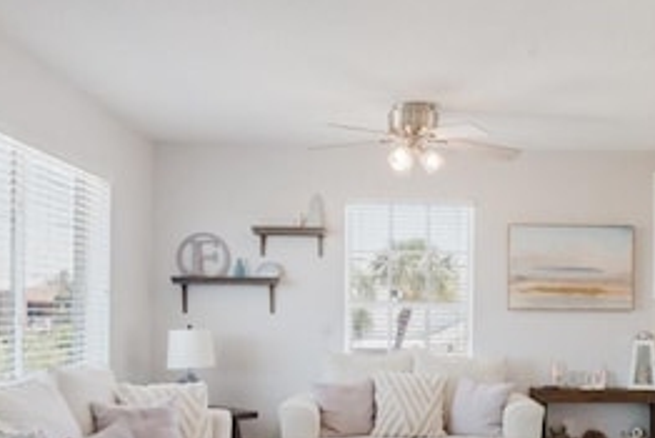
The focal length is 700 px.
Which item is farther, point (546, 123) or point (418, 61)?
point (546, 123)

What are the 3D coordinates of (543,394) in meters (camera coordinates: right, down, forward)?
(1.52, 1.22, 4.62)

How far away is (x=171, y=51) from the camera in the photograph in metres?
3.65

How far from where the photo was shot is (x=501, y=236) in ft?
17.0

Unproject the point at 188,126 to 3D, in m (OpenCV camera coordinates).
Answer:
(-0.88, -0.57, 5.05)

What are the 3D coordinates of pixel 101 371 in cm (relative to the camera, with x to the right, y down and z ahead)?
(-122, 87, 400)

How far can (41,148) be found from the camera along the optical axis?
13.0 ft

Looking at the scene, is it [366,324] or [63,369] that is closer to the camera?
[63,369]

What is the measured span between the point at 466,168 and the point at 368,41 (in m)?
2.15

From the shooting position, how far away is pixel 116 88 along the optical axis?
14.2 ft

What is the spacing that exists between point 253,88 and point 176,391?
1.73 meters

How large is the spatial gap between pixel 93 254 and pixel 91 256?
30mm

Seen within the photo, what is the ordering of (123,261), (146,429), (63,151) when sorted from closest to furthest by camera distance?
(146,429) < (63,151) < (123,261)

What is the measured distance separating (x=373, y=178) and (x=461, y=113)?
3.73 ft

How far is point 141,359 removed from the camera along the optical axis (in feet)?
16.9

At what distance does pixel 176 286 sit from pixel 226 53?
2.24m

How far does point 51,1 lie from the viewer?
126 inches

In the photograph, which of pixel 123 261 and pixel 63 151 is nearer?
pixel 63 151

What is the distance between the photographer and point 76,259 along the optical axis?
4423 mm

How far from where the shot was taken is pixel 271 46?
137 inches

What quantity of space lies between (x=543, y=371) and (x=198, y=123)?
2.98 m

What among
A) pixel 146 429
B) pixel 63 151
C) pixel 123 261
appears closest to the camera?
pixel 146 429

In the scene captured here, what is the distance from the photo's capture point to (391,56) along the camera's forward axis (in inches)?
138
